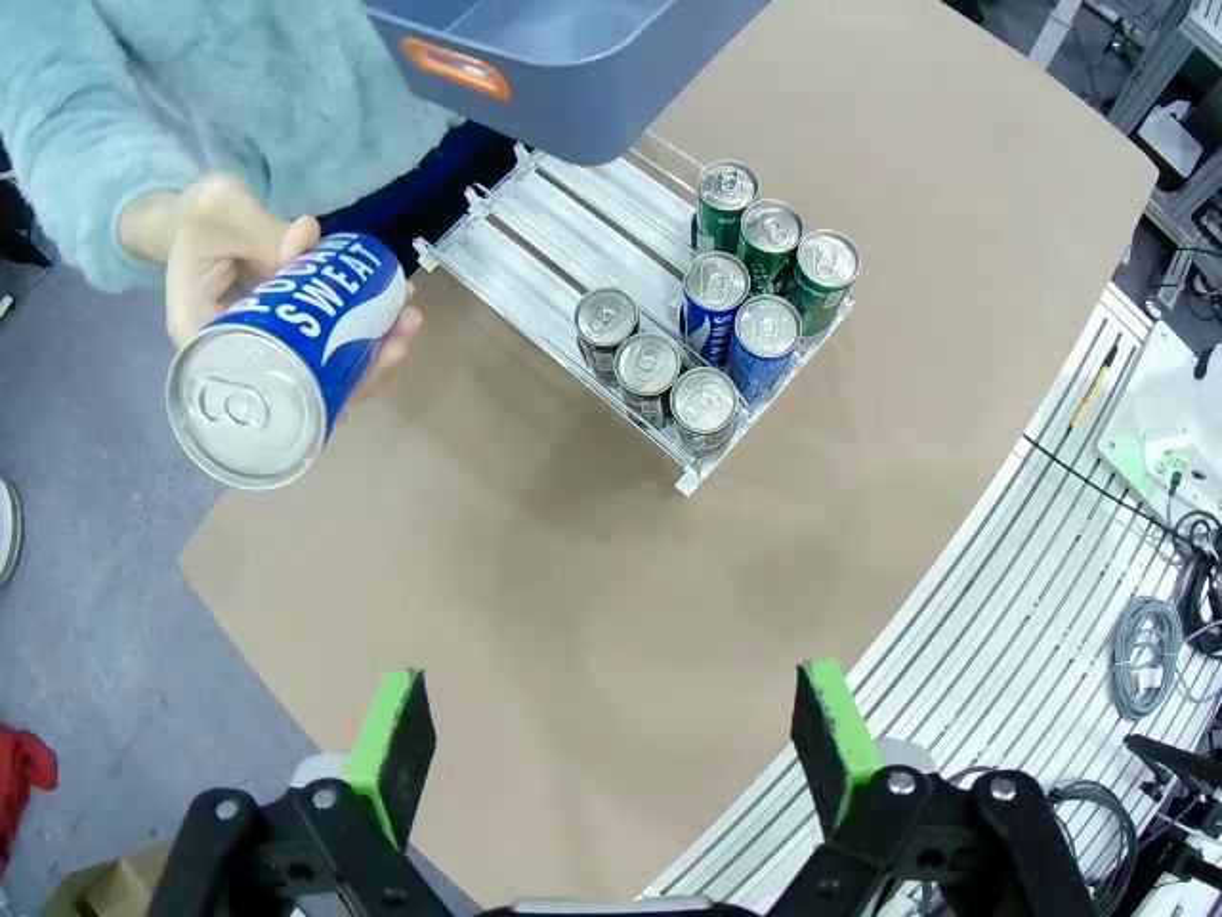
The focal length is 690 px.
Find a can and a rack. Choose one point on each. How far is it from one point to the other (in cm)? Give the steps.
Can: pixel (770, 323), depth ≈ 50.5 cm
Rack: pixel (562, 230), depth ≈ 68.8 cm
Difference in the image plane ≈ 22.0 cm
Depth difference = 68.8 - 50.5 = 18.3 cm
Distance = sqrt(difference in the image plane^2 + depth difference^2) = sqrt(22.0^2 + 18.3^2) = 28.6 cm
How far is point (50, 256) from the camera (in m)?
1.847
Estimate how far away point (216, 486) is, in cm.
160.2
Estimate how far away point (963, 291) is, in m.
0.642
